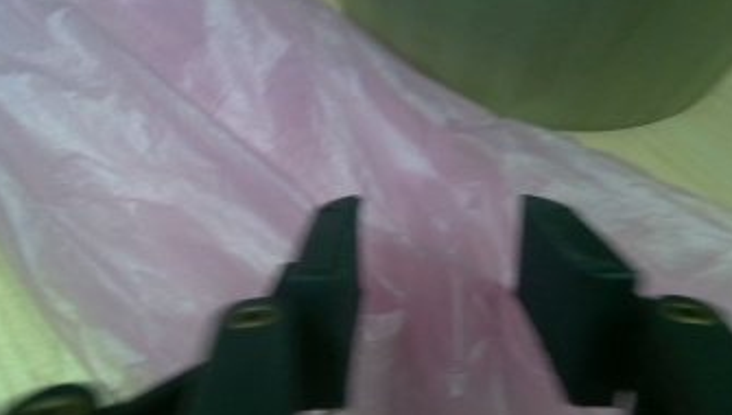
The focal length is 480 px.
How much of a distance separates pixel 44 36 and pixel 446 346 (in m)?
0.172

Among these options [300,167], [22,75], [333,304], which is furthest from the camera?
[22,75]

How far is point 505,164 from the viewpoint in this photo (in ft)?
0.464

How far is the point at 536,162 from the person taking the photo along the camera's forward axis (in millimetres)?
142

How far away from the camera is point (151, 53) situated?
0.167m

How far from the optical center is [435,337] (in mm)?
115

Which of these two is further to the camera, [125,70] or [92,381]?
[125,70]

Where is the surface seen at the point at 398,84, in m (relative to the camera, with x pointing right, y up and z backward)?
(0.011, 0.042, -0.159)

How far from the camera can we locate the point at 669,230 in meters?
0.129

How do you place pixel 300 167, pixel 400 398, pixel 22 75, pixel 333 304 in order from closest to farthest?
pixel 333 304 < pixel 400 398 < pixel 300 167 < pixel 22 75

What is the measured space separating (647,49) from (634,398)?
3.79 inches

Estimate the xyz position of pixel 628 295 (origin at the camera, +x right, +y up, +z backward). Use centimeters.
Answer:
(3.8, -1.3, -6.7)

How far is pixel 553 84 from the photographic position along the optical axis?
0.443 feet

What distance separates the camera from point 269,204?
0.135 metres

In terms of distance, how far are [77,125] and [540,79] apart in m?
0.140

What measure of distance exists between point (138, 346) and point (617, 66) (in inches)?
5.62

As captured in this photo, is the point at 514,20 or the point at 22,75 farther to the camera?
the point at 22,75

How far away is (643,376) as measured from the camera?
0.064 meters

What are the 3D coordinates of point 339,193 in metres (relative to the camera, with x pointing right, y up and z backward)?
(-0.007, 0.004, -0.136)

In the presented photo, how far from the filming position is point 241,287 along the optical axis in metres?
0.123

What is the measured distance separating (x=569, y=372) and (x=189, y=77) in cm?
14.4

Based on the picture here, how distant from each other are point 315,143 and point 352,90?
0.025 m

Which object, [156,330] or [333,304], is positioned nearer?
[333,304]
